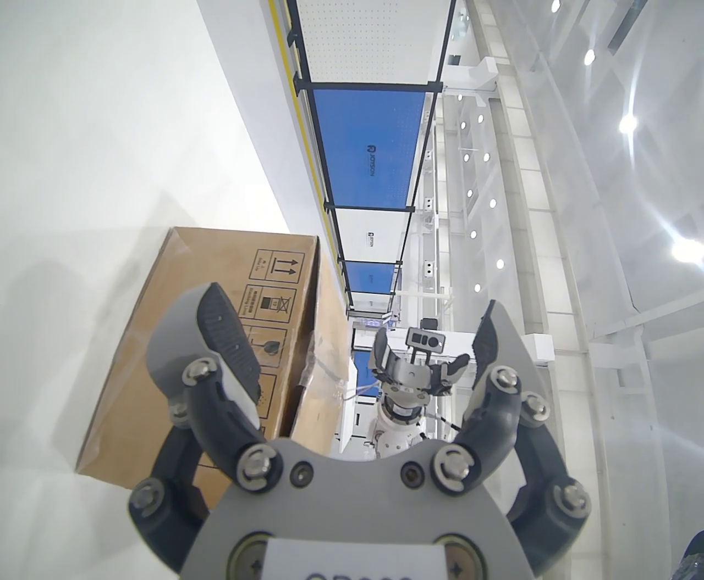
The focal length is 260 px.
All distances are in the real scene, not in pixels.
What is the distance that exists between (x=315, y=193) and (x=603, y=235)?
15.623 ft

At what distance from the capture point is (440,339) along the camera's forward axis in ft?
1.48

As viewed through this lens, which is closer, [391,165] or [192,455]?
[192,455]

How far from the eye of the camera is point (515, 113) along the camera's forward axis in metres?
5.68

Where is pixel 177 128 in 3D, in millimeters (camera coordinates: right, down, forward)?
(-196, -177, 273)

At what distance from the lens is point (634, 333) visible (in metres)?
3.66

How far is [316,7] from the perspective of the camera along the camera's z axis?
5.408 ft

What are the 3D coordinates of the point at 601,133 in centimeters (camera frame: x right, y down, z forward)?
(419.4, -270.3, 414.4)

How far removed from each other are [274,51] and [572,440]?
6.33 m

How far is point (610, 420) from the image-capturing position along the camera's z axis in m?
3.91

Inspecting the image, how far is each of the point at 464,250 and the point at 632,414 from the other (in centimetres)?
482.4

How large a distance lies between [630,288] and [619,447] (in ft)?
8.18

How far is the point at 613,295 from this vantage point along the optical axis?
4013mm

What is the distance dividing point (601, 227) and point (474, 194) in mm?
3345

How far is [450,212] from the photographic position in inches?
282.47

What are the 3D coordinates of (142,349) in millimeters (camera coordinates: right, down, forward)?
(-191, 53, 225)

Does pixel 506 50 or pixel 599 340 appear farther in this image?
pixel 506 50

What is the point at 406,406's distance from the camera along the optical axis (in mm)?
387

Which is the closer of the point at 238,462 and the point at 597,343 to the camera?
the point at 238,462

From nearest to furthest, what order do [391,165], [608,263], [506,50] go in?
[391,165] → [608,263] → [506,50]

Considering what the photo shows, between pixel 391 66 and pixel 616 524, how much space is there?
677.8 centimetres

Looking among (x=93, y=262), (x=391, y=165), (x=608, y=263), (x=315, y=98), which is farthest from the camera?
(x=608, y=263)

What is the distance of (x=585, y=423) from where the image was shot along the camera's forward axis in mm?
4166
